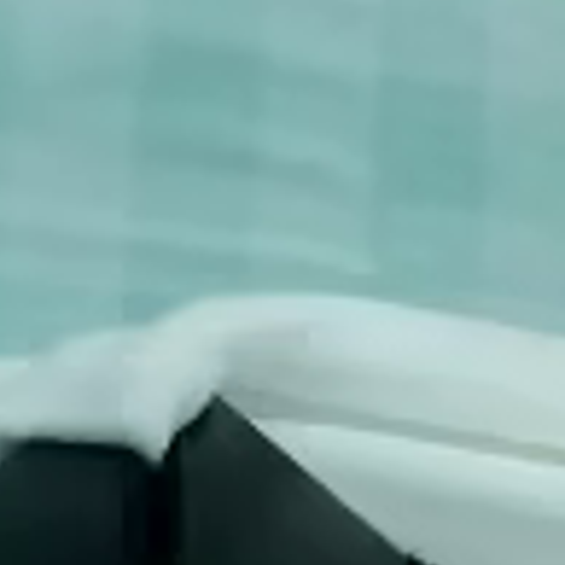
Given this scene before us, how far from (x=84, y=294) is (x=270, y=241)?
0.193ft

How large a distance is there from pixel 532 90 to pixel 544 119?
10 mm

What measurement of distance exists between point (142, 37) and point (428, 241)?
0.352 feet

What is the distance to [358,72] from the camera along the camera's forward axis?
0.432 m

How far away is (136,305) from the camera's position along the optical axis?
0.394m

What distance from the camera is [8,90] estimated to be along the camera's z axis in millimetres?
390

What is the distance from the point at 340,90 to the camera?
0.429 metres

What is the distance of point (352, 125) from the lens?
16.90 inches

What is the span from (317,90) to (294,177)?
29mm

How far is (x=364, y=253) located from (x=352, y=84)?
0.174 feet

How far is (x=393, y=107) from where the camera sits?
0.435 meters

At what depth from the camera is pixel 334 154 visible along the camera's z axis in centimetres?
42.6

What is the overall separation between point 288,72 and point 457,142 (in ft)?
0.194

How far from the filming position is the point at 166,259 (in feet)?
1.310

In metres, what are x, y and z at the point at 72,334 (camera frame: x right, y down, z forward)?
(-0.058, 0.015, 0.384)

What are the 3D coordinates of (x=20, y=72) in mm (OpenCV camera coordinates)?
(-74, -60, 392)

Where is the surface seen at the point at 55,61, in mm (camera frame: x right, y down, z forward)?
(-65, -64, 397)

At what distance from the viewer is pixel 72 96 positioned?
397mm
